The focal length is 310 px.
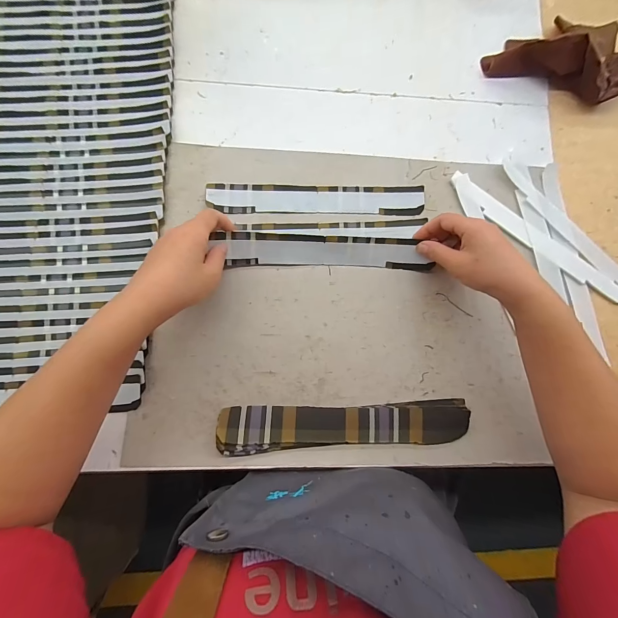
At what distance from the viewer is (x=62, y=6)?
1.218 ft

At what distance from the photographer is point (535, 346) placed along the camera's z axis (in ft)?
0.944

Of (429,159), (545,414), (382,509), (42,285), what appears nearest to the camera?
(382,509)

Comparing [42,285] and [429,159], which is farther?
[429,159]

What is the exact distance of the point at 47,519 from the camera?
24.4 cm

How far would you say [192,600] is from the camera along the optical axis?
17.7 centimetres

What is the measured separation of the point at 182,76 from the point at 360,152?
0.239 m

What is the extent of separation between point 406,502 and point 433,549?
0.128 ft

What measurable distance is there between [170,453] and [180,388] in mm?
64

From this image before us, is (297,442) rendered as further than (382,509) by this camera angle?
Yes

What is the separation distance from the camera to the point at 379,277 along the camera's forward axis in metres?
0.365

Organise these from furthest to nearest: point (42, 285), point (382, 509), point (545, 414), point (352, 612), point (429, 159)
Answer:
point (429, 159), point (42, 285), point (545, 414), point (382, 509), point (352, 612)

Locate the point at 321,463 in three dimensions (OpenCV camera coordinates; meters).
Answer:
(0.012, 0.160, 0.318)

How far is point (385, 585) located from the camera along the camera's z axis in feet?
0.566

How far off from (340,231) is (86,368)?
0.924ft

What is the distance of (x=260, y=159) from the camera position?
377 millimetres

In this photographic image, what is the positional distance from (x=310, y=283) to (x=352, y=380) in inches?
4.73

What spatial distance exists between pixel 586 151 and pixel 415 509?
0.496 m

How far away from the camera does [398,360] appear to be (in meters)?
0.351

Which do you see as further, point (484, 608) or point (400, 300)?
point (400, 300)

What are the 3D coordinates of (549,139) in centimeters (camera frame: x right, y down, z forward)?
(31.8, -22.5, 40.7)

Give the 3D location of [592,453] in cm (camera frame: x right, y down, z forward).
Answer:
(23.9, 12.2, 25.9)

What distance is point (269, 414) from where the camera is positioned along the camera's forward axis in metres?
0.323
